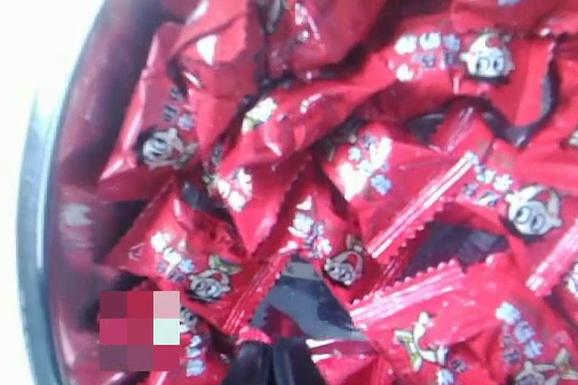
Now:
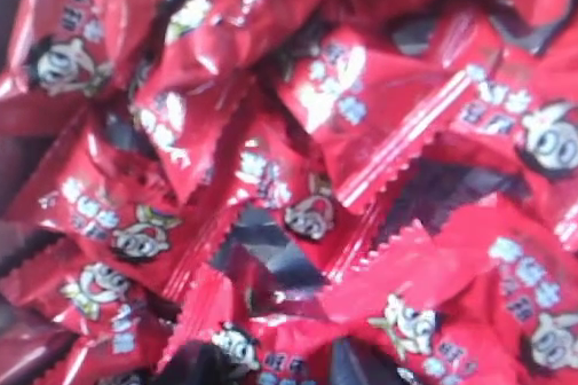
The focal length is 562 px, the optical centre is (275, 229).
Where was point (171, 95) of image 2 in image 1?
[241, 169]
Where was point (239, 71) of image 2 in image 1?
[297, 154]
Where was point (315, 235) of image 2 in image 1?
[346, 282]
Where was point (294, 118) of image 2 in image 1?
[336, 189]
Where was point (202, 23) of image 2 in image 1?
[270, 119]
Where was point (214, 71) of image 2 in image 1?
[278, 153]
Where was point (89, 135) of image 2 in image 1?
[175, 200]
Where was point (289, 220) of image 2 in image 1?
[327, 268]
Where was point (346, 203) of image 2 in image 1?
[374, 254]
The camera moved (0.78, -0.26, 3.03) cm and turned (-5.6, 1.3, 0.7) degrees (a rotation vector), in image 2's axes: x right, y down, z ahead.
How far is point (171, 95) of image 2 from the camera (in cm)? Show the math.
In image 1: (241, 169)
Lens distortion: small
Without the rotation = (241, 169) rotated by (5.6, -1.3, -0.7) degrees = (226, 113)
Shift in x = 226 - 171 = 55 px
Pixels from centre = 226 - 275 = -49 px
Depth = (focal length × move right - pixels from centre × move ahead) / shift = (562 × 0.78 - (-49) × 3.03) / 55 = (438.36 - (-148.47)) / 55 = 586.83 / 55 = 10.7 cm
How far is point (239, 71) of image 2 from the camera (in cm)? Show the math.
In image 1: (297, 154)
Lens distortion: small
Without the rotation = (297, 154) rotated by (5.6, -1.3, -0.7) degrees = (283, 97)
Shift in x = 283 - 239 = 44 px
Pixels from centre = 283 - 275 = 8 px
Depth = (focal length × move right - pixels from centre × move ahead) / shift = (562 × 0.78 - 8 × 3.03) / 44 = (438.36 - 24.24) / 44 = 414.12 / 44 = 9.4 cm
